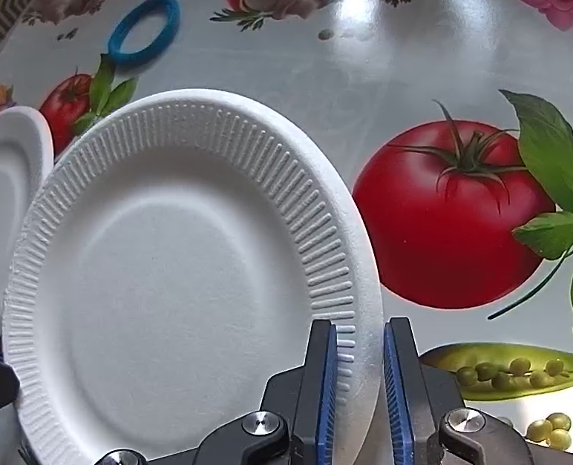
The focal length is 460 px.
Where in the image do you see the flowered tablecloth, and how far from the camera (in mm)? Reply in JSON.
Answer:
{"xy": [502, 24], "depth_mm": 160}

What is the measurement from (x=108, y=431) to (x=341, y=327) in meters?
0.111

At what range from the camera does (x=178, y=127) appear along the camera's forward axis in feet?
0.548

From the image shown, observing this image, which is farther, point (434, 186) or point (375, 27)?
point (375, 27)

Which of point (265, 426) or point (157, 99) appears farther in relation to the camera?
point (157, 99)

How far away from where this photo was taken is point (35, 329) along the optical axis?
0.184 metres

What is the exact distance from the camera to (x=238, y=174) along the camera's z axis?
157 mm

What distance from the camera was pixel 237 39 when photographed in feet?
0.714

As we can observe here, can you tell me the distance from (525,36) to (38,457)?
0.267 metres

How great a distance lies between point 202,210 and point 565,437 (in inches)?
5.65

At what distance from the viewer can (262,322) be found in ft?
0.484

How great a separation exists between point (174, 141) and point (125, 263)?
0.053 m

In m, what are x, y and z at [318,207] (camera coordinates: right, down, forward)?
(0.010, -0.007, 0.136)

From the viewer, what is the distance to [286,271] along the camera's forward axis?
0.145 metres

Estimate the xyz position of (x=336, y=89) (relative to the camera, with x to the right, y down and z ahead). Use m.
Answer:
(0.020, -0.059, 0.180)

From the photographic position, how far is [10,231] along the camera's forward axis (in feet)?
0.807

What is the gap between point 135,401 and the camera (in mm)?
162

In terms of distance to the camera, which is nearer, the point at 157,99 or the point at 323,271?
the point at 323,271
